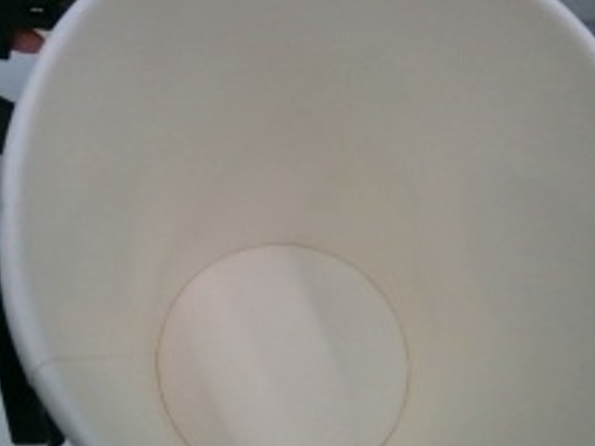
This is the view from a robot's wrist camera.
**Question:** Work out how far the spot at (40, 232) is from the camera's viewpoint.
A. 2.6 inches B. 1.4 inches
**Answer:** A.

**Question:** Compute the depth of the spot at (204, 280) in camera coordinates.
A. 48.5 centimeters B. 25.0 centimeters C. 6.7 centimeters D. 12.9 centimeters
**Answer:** D.

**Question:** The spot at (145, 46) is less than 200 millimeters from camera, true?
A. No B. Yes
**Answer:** B.

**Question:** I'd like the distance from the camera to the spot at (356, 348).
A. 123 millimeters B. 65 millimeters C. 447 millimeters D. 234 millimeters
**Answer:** A.

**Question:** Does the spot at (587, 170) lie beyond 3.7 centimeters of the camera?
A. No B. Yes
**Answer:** B.

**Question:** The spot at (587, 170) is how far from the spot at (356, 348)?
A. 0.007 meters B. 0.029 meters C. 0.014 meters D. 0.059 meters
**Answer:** D.

